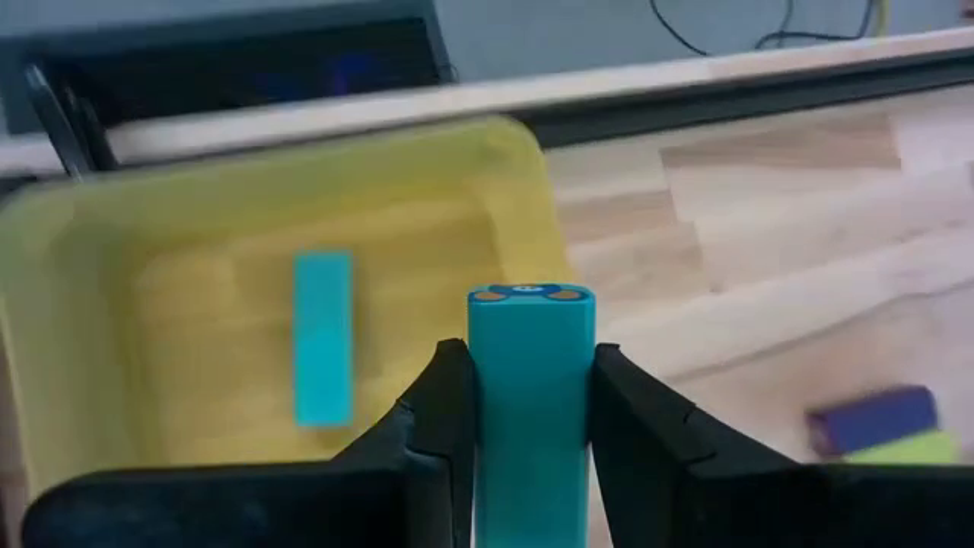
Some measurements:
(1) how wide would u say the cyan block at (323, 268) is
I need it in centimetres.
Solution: 2.5 centimetres
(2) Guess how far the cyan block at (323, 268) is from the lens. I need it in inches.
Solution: 8.7 inches
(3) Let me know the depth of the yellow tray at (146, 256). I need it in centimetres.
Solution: 21.9 centimetres
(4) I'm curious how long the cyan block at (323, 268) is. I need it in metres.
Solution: 0.076 metres
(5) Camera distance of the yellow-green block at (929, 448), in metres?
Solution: 0.280 metres
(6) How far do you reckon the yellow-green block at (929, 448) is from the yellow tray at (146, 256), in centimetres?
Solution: 42.4 centimetres
